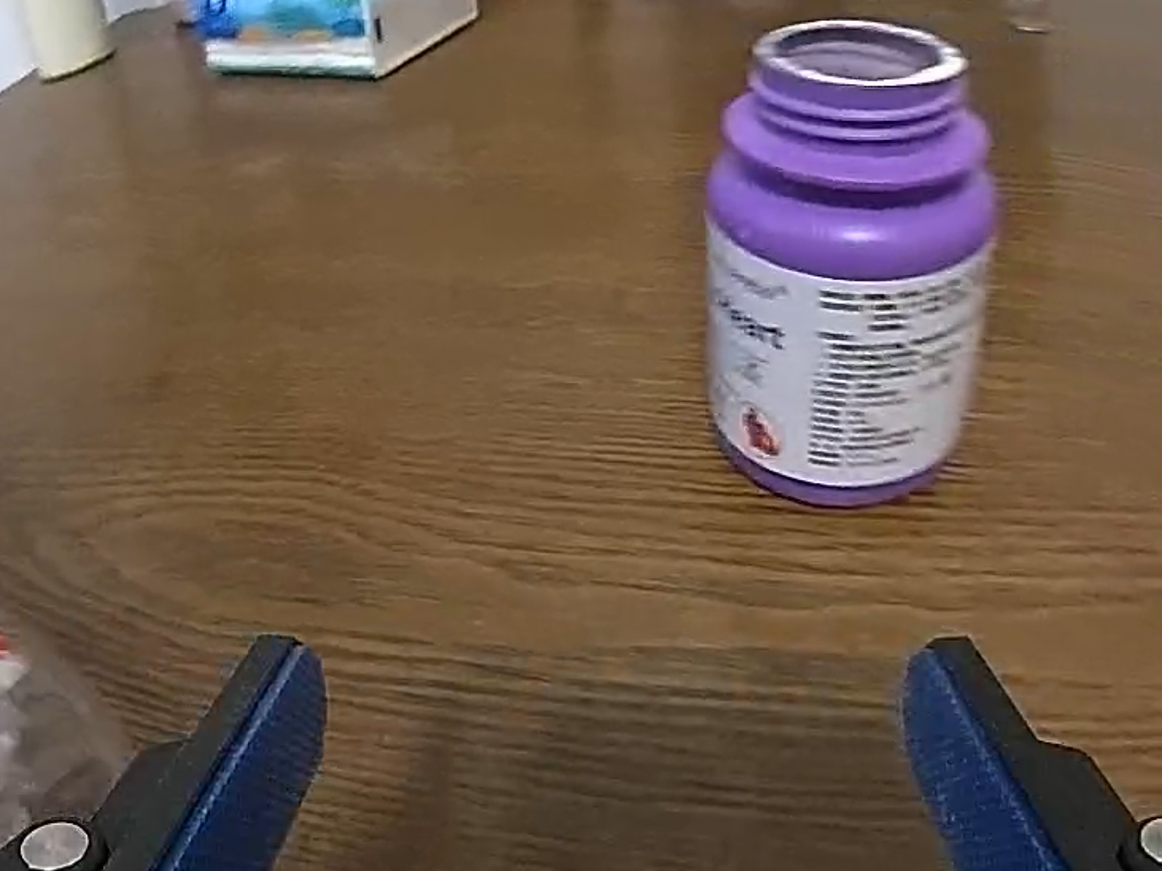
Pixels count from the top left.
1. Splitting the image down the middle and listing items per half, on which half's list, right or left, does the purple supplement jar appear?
right
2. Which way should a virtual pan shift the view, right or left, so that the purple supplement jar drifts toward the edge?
left
